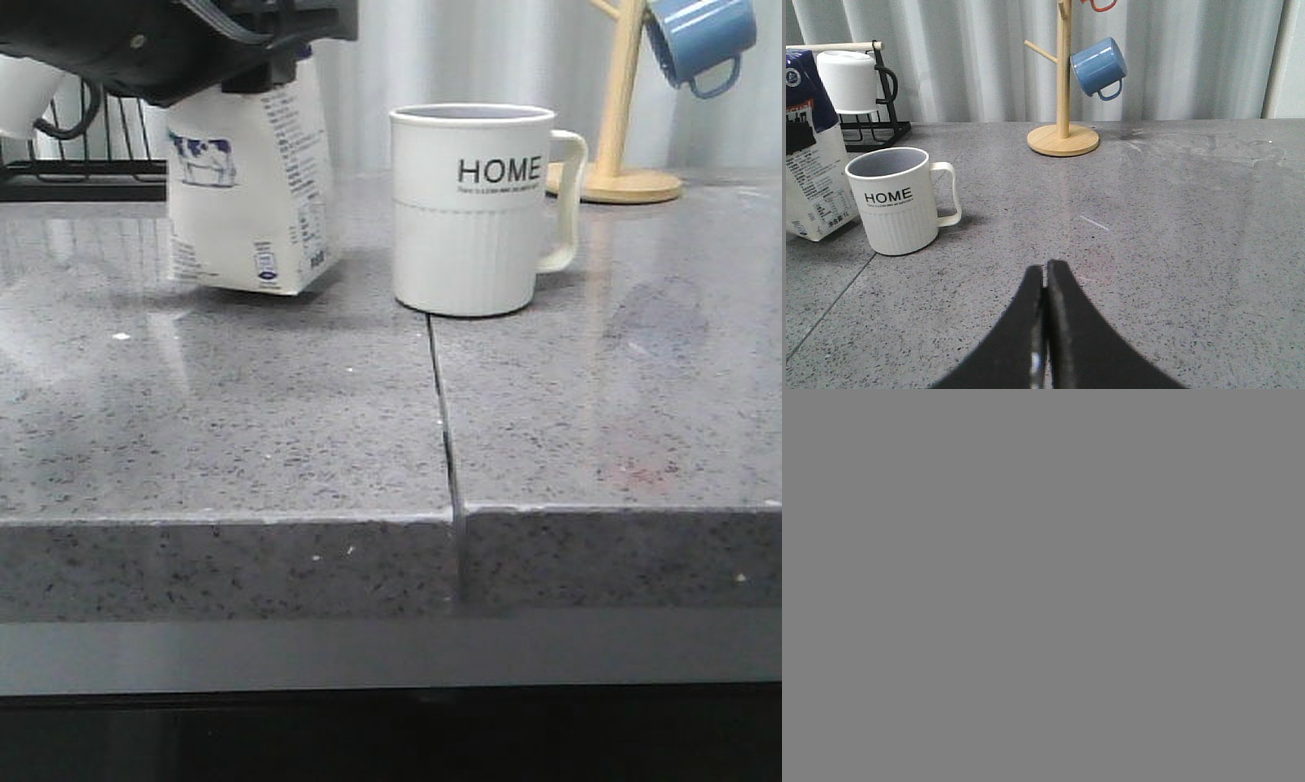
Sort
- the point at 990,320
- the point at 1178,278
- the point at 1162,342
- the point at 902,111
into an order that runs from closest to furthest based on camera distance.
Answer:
the point at 1162,342
the point at 990,320
the point at 1178,278
the point at 902,111

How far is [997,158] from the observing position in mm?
660

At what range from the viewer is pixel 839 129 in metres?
0.44

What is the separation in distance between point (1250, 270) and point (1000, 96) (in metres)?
0.59

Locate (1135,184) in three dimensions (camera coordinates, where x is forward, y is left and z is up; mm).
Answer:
(553, -129, 1)

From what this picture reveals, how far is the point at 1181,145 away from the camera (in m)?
0.67

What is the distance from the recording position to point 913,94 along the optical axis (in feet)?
2.78

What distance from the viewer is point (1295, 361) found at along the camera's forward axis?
29.3 centimetres

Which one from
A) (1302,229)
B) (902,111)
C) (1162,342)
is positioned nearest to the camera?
(1162,342)

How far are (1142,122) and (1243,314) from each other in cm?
51.1

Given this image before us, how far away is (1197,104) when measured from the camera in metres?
0.80

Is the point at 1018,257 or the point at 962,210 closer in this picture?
the point at 1018,257

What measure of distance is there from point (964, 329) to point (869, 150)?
485 millimetres

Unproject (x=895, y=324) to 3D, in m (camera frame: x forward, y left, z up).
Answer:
(0.344, 0.127, -0.119)

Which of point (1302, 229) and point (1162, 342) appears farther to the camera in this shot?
point (1302, 229)

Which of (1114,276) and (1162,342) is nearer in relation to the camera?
(1162,342)

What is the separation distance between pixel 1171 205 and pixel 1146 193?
0.136 feet

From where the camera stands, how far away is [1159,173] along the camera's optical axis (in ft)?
1.91

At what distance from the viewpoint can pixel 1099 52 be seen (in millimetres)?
600

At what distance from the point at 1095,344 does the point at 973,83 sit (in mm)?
816

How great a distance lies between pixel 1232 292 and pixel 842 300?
1.168ft

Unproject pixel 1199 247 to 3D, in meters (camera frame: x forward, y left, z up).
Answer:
(0.418, -0.163, -0.065)

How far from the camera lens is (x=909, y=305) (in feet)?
1.19
